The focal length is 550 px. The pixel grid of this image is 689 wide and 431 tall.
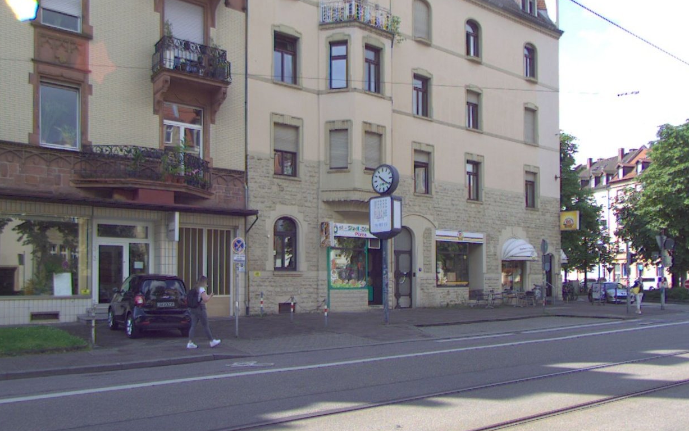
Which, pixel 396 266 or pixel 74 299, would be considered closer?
pixel 74 299

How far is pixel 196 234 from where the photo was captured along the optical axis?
1893cm

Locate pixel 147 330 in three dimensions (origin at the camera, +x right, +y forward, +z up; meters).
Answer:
(-5.08, 13.64, -2.84)

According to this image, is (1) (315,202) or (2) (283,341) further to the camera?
(1) (315,202)

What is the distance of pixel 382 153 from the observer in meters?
23.3

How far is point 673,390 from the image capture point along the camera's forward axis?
7.61 meters

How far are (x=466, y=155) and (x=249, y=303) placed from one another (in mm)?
14443

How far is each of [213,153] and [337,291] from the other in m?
7.33

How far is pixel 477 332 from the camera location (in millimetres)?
16850

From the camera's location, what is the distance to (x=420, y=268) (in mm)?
25953

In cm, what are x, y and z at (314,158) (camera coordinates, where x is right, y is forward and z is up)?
(-124, 2232, 216)

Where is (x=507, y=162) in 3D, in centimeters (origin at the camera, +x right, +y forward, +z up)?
(864, 3109, 269)

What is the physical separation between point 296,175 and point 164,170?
5904mm

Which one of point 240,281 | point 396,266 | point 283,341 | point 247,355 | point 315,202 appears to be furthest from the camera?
point 396,266

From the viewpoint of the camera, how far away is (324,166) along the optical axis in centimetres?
2233

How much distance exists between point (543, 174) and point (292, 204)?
58.5 ft

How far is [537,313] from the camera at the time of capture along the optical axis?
24.0m

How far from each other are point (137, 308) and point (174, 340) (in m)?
1.58

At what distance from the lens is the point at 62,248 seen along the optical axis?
68.2 ft

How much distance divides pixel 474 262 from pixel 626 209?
2782 cm

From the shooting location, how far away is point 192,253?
61.7 feet

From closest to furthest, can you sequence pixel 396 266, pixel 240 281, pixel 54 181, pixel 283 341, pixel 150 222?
1. pixel 283 341
2. pixel 54 181
3. pixel 150 222
4. pixel 240 281
5. pixel 396 266

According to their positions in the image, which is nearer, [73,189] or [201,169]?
[73,189]
